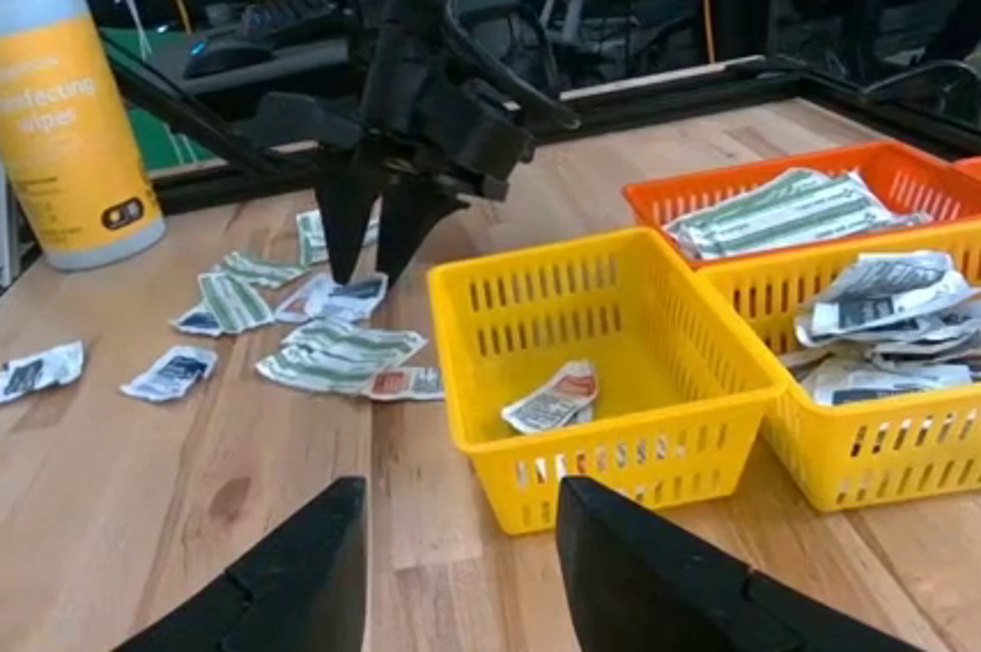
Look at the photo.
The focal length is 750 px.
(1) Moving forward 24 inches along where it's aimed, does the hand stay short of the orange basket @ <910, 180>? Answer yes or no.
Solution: No.
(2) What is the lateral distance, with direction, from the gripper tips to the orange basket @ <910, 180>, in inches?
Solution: Right: 10.2 inches.
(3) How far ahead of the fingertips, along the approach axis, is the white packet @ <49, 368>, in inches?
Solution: Approximately 13.9 inches.
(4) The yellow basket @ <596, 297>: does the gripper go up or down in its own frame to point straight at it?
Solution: Down.
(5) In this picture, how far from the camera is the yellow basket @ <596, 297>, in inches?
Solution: Approximately 15.0 inches.
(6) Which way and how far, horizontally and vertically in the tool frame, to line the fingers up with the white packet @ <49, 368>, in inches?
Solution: Left: 9.2 inches / down: 4.2 inches.
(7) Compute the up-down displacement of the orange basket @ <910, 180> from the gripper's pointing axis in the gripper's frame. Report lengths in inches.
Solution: Up: 0.7 inches.
